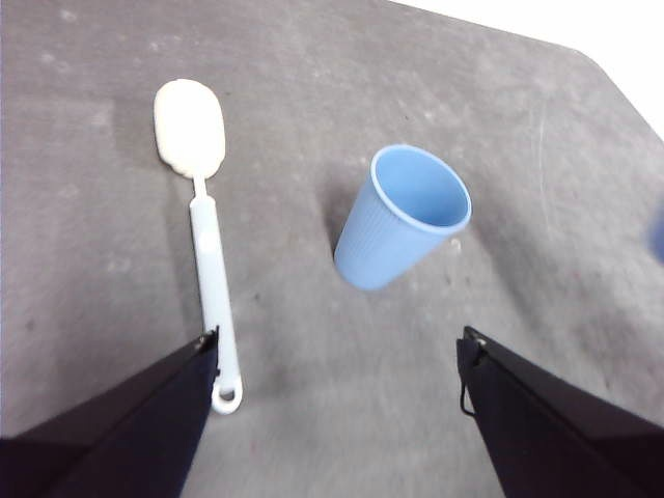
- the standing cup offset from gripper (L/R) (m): right: 0.044
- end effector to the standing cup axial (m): 0.189
